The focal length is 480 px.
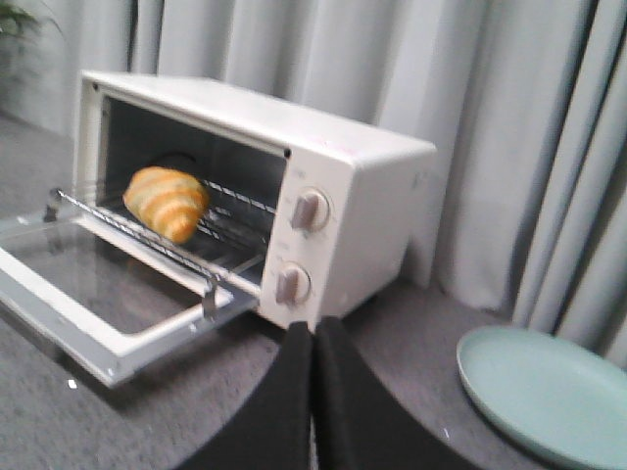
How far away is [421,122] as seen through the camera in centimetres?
62.0

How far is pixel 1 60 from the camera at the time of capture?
108.0cm

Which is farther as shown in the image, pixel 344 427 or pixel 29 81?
pixel 29 81

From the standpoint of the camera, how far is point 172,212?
46.6 cm

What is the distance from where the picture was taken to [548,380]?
1.684 ft

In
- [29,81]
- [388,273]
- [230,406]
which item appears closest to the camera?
[230,406]

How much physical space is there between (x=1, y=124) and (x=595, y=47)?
1063 millimetres

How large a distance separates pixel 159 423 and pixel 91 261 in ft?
0.85

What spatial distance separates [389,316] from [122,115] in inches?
15.56

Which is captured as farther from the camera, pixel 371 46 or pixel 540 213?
pixel 371 46

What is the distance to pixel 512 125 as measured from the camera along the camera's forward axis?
600 mm

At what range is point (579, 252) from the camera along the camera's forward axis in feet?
1.89

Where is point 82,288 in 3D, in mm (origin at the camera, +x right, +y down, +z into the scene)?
(-242, 65, 498)

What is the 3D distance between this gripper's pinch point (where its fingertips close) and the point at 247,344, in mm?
367

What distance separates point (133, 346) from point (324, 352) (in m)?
0.33

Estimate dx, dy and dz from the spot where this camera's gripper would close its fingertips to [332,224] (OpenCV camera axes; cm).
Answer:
(1.2, -3.2, 28.6)

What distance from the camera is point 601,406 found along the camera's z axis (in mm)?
486

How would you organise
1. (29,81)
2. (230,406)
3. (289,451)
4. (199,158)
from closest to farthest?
(289,451) → (230,406) → (199,158) → (29,81)

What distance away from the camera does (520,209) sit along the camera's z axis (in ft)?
1.98

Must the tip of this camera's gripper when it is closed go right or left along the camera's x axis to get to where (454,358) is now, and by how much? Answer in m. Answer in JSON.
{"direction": "right", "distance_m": 0.148}

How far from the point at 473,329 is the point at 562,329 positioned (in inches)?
4.72

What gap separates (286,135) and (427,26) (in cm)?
29.1

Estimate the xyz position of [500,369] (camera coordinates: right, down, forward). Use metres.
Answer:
(0.194, 0.154, 0.514)

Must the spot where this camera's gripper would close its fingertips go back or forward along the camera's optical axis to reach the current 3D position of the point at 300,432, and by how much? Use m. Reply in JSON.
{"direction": "back", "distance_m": 0.048}

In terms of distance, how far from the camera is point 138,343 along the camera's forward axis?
1.252 ft

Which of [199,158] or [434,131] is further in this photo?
[199,158]

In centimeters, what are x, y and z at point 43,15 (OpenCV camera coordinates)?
(-55.7, -42.7, 98.3)
